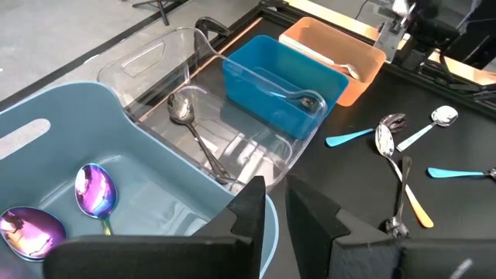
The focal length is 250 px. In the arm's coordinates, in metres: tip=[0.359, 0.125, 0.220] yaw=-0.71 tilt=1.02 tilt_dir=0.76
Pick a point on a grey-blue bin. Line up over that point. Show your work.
Grey-blue bin: pixel (49, 134)
Going straight down, the gripper lands at: (230, 277)
Error right in the picture ≈ -0.209 m
Error up in the picture ≈ 0.120 m
Picture right, in the arm's axes = (cos(yaw), sin(yaw)) = (cos(-0.71), sin(-0.71)) = (0.758, -0.652)
Picture up, in the arm's axes = (-sin(yaw), cos(yaw)) = (0.652, 0.758)
Move = error right * picture right + error up * picture up = -0.209 * (0.758, -0.652) + 0.120 * (0.652, 0.758) = (-0.080, 0.227) m
Target = tip + move = (0.359, 0.125) + (-0.080, 0.227) = (0.279, 0.352) m
Length of the move = sqrt((-0.080)^2 + 0.227^2) = 0.241 m
Already lined up (within 0.02 m)? 0.241 >= 0.02, so no
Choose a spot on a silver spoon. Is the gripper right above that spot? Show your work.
Silver spoon: pixel (186, 116)
Going straight down, the gripper lands at: (230, 277)
Error right in the picture ≈ -0.082 m
Error up in the picture ≈ 0.225 m
Picture right, in the arm's axes = (cos(yaw), sin(yaw)) = (cos(-0.71), sin(-0.71)) = (0.758, -0.652)
Picture up, in the arm's axes = (-sin(yaw), cos(yaw)) = (0.652, 0.758)
Move = error right * picture right + error up * picture up = -0.082 * (0.758, -0.652) + 0.225 * (0.652, 0.758) = (0.085, 0.224) m
Target = tip + move = (0.359, 0.125) + (0.085, 0.224) = (0.444, 0.349) m
Length of the move = sqrt(0.085^2 + 0.224^2) = 0.240 m
Lined up (within 0.02 m)? 0.240 >= 0.02, so no
